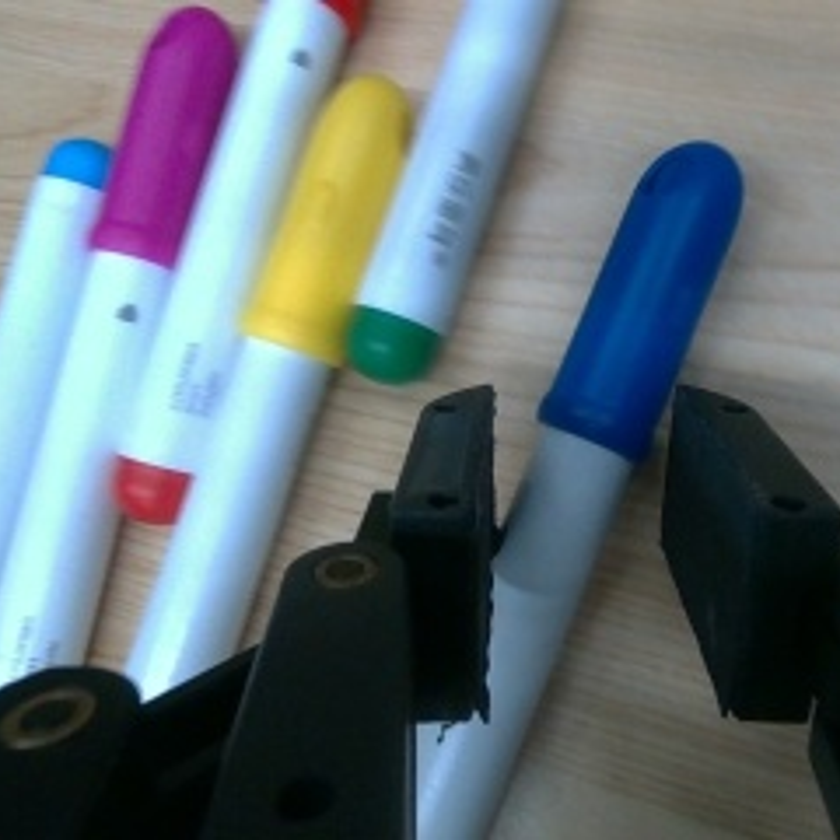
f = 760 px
### To fix the centring error on the blue cap at (670, 246), should the camera be rotated left or right?
Right.

### If this photo were mirrored left to right, would the blue cap at (670, 246) end up on the right half?
No.

